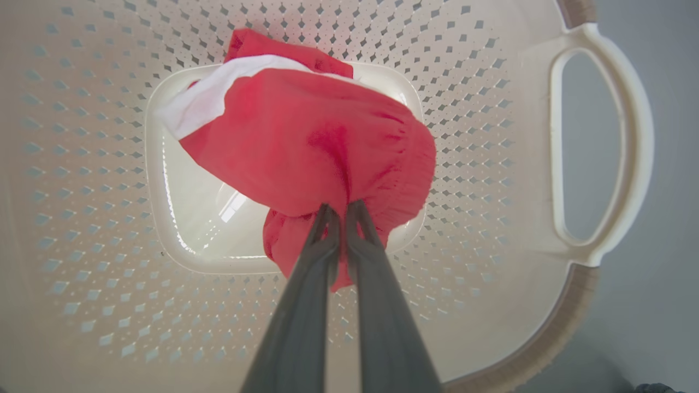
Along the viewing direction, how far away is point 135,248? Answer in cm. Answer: 19.7 cm
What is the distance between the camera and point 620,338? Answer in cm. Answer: 32.4 cm
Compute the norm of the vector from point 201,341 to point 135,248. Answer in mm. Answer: 85 mm
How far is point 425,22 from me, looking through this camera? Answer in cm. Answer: 18.3 cm
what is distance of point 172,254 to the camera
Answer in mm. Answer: 225 mm
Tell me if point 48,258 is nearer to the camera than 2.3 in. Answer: No
